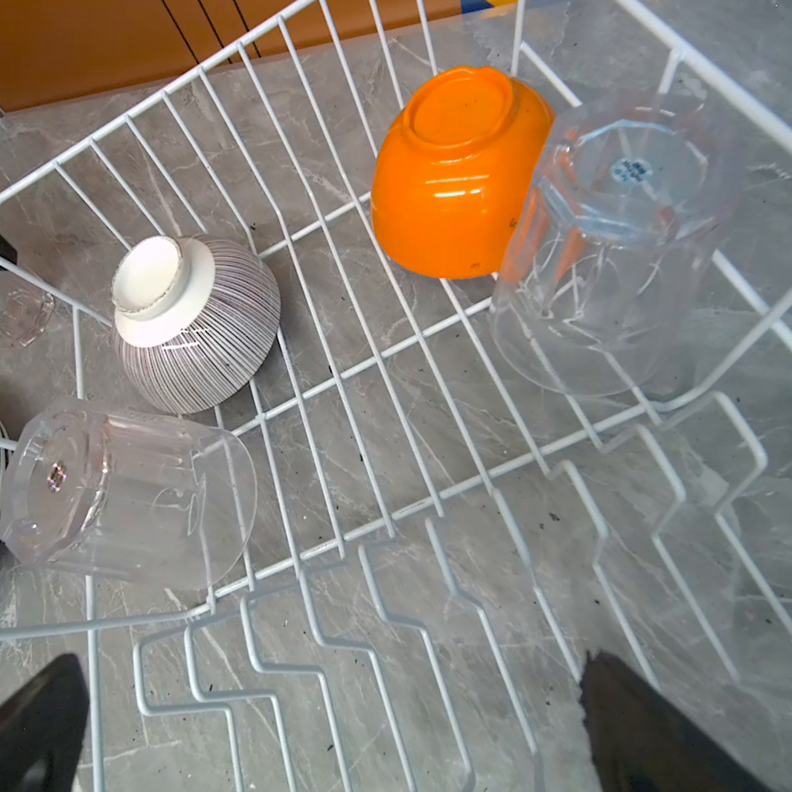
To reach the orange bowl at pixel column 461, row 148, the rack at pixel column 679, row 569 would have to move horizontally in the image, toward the left.
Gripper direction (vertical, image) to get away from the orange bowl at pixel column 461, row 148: down.
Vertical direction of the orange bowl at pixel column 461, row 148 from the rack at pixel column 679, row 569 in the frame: up
